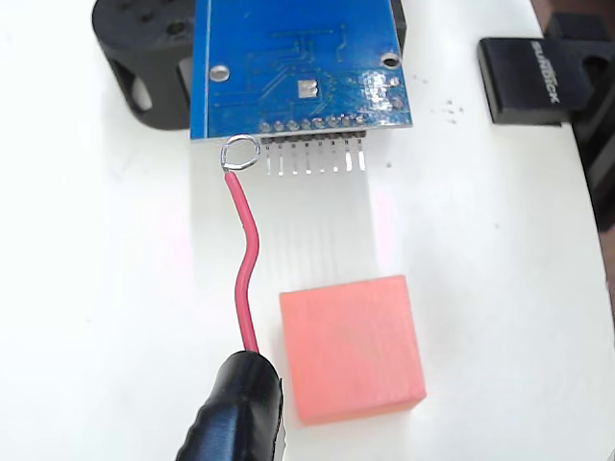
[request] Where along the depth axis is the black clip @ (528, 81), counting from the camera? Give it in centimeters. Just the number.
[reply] 34.0
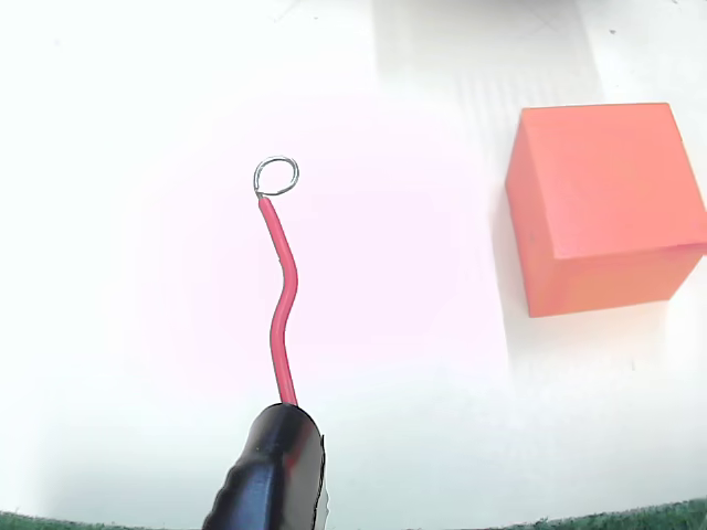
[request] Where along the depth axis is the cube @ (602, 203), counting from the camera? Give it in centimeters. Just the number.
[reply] 21.3
